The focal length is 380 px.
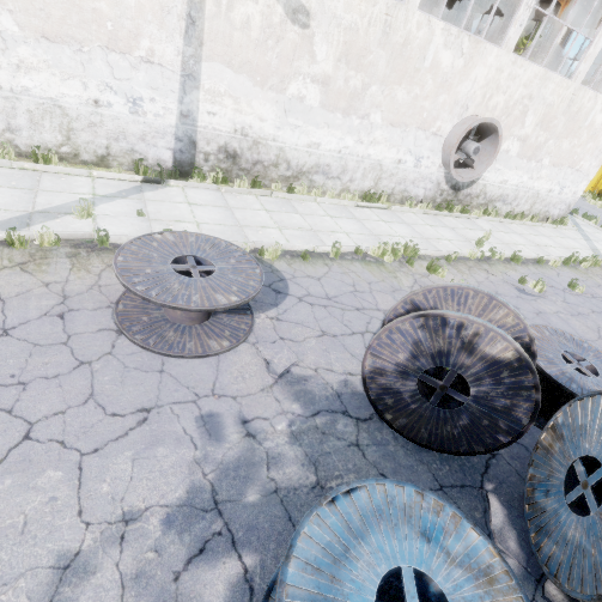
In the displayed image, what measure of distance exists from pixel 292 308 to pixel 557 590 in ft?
17.0

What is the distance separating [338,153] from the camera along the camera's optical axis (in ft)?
39.6

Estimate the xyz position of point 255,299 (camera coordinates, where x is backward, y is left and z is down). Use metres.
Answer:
(-6.96, 0.80, -0.02)

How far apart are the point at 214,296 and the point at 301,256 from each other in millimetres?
3704

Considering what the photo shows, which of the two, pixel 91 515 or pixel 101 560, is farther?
pixel 91 515

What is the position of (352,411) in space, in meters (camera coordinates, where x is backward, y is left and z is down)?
(-5.36, -0.74, 1.56)

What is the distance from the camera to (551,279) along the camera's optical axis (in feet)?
38.4

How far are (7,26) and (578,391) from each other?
12.2 meters

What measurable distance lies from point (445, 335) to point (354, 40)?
30.9 feet

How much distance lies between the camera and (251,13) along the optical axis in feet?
29.8

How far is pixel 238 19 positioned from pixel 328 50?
2.43 m

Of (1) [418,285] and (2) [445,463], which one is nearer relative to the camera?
(2) [445,463]

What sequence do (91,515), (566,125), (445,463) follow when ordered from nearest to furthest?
(91,515)
(445,463)
(566,125)

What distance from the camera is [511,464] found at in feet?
17.2

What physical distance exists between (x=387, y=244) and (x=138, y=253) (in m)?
6.15

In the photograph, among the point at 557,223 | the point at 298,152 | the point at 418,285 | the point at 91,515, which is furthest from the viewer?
the point at 557,223

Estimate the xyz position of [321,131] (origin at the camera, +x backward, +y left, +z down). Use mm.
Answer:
(-11409, -629, -5029)

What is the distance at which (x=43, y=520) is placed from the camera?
3479mm

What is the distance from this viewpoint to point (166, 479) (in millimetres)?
4008

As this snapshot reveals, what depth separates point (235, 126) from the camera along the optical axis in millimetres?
10460

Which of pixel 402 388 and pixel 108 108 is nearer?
pixel 402 388

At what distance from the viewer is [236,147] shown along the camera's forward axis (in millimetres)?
10815

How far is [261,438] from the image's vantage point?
15.3 feet
